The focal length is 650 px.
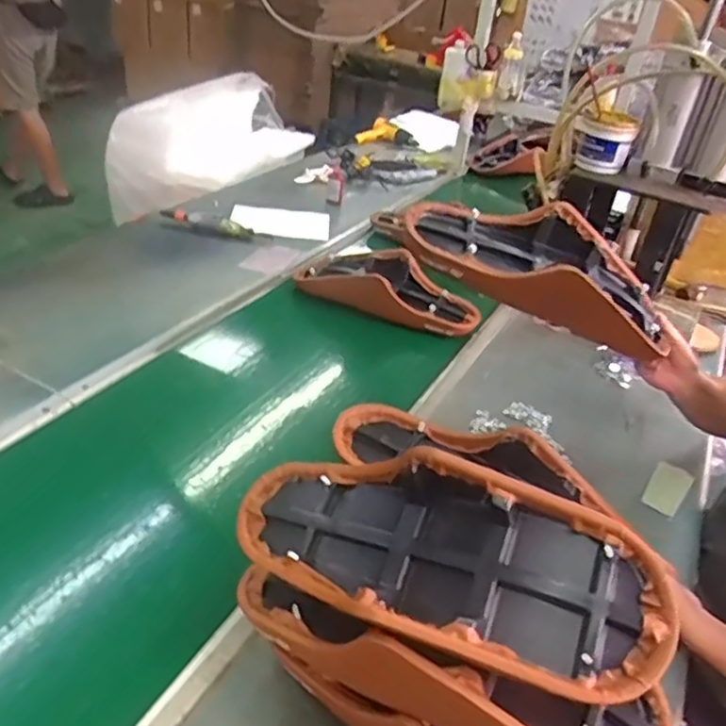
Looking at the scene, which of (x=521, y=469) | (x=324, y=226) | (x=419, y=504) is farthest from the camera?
(x=324, y=226)

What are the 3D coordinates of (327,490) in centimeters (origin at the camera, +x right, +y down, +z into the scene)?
(-4.1, 15.0, 76.7)

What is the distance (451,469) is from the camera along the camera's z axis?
2.207 ft

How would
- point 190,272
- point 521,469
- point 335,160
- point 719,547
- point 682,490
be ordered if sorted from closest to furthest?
point 521,469, point 719,547, point 682,490, point 190,272, point 335,160

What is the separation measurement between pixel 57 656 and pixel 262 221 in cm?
159.1

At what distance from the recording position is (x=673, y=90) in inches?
52.43

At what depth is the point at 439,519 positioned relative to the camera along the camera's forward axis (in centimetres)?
70.6

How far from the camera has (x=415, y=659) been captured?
0.603 metres

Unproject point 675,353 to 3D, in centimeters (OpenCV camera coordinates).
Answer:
(51.0, -1.6, 106.7)

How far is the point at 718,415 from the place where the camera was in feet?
4.000

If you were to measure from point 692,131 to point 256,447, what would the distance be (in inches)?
44.48

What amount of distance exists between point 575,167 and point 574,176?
0.033 meters

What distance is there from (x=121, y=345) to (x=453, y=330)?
801mm

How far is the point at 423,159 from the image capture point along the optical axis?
8.941 feet

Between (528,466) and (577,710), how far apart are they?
0.344m

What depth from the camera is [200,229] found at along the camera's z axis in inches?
75.91

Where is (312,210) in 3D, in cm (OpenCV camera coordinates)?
(-17.6, -53.0, 227.7)

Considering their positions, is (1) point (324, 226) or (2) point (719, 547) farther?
(1) point (324, 226)

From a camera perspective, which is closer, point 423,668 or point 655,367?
point 423,668

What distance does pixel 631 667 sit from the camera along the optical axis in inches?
23.43

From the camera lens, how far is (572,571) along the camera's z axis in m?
0.637

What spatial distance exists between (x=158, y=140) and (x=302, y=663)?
7.541 feet
